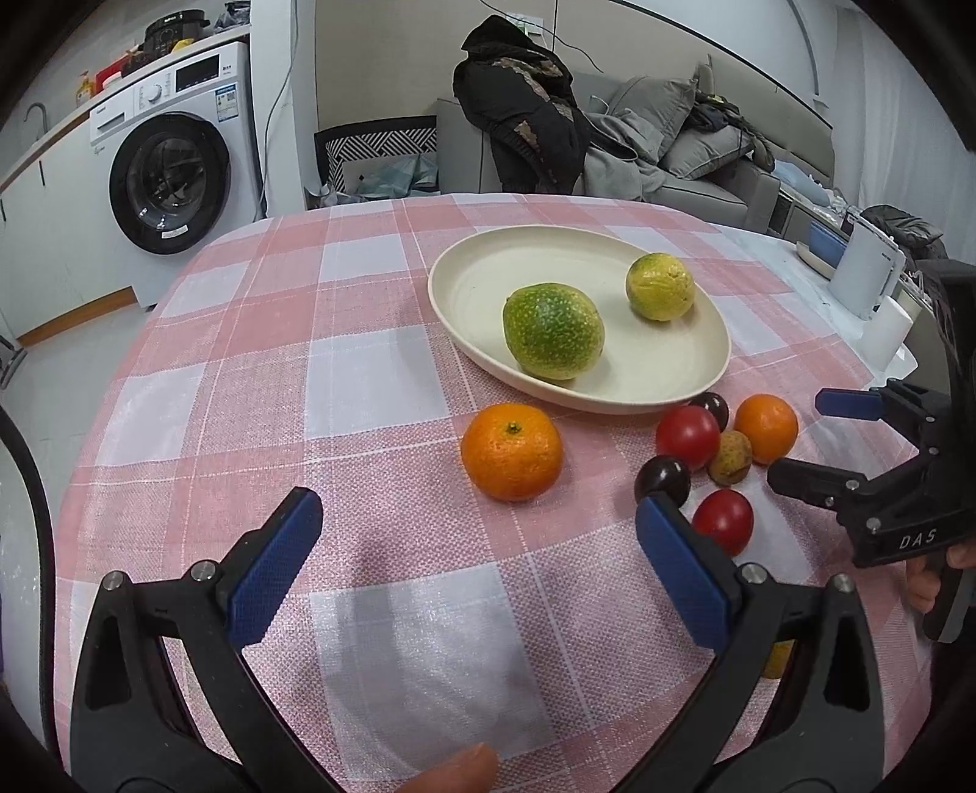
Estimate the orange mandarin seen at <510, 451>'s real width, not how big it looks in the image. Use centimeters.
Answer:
3.8 cm
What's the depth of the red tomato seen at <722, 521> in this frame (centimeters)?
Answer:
11.5 cm
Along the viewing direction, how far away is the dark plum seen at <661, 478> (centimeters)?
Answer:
13.6 cm
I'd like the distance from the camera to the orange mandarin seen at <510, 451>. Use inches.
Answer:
5.1 in
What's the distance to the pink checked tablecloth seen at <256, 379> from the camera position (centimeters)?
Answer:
18.9 cm
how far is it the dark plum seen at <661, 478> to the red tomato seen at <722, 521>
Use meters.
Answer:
0.032 m
